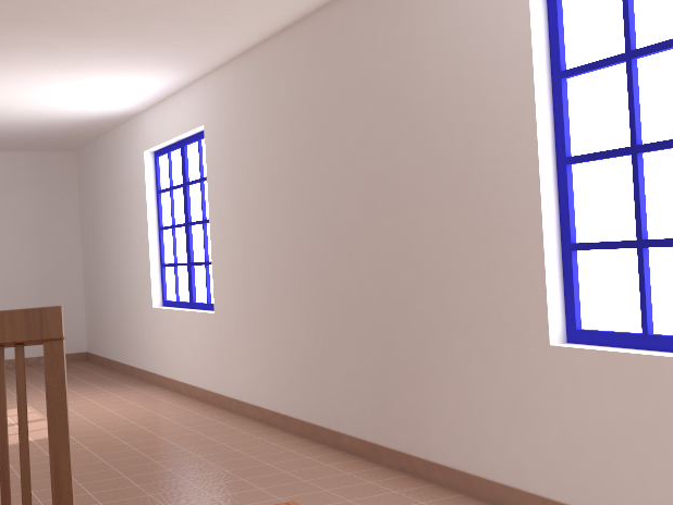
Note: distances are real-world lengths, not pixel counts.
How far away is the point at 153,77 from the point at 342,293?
2.77 m

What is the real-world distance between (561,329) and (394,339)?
4.05ft

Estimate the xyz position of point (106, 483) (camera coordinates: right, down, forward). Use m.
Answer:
(-1.18, 1.19, 4.98)

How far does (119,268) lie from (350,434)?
5185 millimetres

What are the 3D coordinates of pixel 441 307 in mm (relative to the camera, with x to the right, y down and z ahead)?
(486, 254, 4462)

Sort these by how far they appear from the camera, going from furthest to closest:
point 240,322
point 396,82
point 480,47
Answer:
point 240,322, point 396,82, point 480,47

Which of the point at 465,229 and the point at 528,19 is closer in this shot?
the point at 528,19

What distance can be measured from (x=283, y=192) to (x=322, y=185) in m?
0.57

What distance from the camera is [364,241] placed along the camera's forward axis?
5.11 metres

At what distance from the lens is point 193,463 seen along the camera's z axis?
5.36m

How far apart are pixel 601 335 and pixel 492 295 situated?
587mm

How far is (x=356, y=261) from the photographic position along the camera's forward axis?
17.1 ft

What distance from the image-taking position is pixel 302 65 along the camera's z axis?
5.70 m

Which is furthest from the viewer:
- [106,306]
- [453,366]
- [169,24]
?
[106,306]

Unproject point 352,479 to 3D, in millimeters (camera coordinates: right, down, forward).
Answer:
(78, 1116, 4757)

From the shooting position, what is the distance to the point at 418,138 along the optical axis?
4.56 m

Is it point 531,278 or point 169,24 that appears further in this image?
point 169,24

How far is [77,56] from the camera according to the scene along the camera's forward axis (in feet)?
20.7

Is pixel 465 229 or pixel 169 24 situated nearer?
pixel 465 229

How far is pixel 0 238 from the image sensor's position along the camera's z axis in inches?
440

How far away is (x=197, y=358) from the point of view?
7766 millimetres

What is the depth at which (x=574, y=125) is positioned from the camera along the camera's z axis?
3.85m

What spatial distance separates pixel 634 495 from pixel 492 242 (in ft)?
3.91
